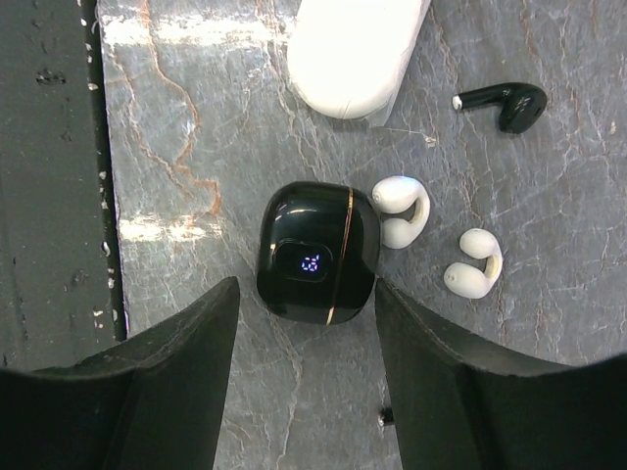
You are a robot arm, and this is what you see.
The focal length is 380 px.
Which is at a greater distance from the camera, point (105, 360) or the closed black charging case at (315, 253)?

The closed black charging case at (315, 253).

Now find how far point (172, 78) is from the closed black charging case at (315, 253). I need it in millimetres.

84 mm.

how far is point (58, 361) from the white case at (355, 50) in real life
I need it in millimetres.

172 mm.

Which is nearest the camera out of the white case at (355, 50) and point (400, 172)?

The white case at (355, 50).

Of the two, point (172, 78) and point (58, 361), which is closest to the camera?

Point (172, 78).

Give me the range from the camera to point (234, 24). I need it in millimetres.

138 mm.

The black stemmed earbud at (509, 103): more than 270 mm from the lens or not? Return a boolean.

False

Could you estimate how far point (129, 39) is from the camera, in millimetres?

138 mm.

